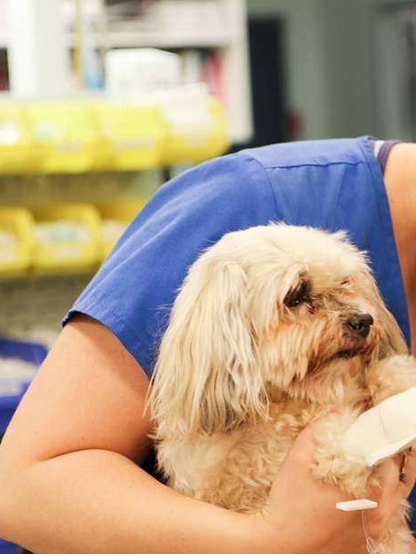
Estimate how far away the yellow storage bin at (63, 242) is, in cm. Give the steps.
Endpoints: (33, 238), (102, 238)
Physical size ≈ 19.1 cm
Size in the image = 102 - 33 = 69 px
Focal length ≈ 1200 px
Distance from the camera = focal length * physical size / size in the image = 1200 * 19.1 / 69 = 332.2 cm
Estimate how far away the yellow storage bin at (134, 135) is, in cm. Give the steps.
Endpoints: (100, 135), (166, 135)
Physical size ≈ 18.0 cm
Size in the image = 166 - 100 = 66 px
Distance from the camera = focal length * physical size / size in the image = 1200 * 18.0 / 66 = 327.3 cm
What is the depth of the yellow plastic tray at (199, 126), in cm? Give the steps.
Endpoints: (195, 97), (194, 163)
Physical size ≈ 19.0 cm
Size in the image = sqrt((195 - 194)^2 + (163 - 97)^2) = 66 px
Distance from the camera = focal length * physical size / size in the image = 1200 * 19.0 / 66 = 345.5 cm
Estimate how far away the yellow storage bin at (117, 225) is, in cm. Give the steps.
Endpoints: (143, 198), (102, 255)
Physical size ≈ 20.5 cm
Size in the image = sqrt((143 - 102)^2 + (255 - 198)^2) = 70 px
Distance from the camera = focal length * physical size / size in the image = 1200 * 20.5 / 70 = 351.4 cm
